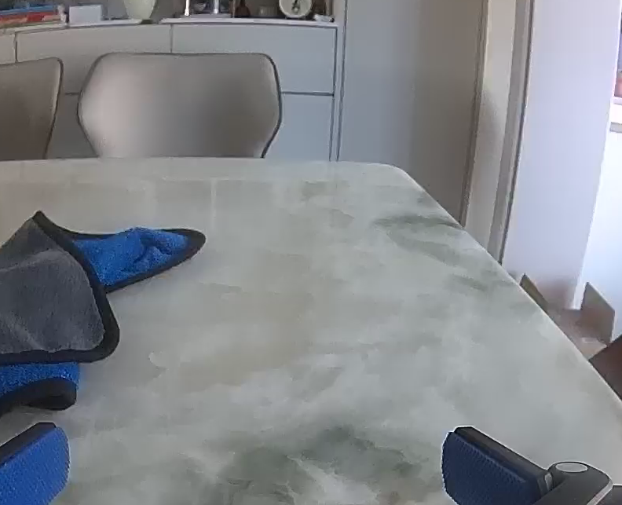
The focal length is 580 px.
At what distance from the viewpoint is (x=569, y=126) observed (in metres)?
1.310

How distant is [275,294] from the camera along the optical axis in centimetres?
39.7

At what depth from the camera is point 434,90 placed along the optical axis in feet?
4.955

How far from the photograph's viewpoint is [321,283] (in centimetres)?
41.7

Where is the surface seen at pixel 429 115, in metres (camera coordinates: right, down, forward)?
(0.323, -0.371, 1.534)

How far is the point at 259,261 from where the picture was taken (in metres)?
0.449

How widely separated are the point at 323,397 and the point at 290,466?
0.055 metres

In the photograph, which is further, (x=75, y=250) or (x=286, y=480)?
(x=75, y=250)

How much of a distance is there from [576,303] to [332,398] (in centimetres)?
139.6

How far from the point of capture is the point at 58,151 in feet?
4.615

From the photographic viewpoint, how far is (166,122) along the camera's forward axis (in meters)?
1.278

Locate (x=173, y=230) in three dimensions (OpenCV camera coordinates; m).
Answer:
(-0.109, -0.018, 0.462)

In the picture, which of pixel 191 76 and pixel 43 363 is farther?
pixel 191 76

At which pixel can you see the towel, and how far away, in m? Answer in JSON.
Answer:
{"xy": [19, 326], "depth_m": 0.284}

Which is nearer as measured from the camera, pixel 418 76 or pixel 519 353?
pixel 519 353

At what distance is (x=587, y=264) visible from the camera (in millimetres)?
1627

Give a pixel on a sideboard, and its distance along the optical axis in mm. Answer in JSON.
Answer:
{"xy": [113, 43], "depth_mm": 1378}

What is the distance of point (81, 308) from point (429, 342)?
0.686ft

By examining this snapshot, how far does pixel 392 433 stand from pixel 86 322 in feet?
0.588
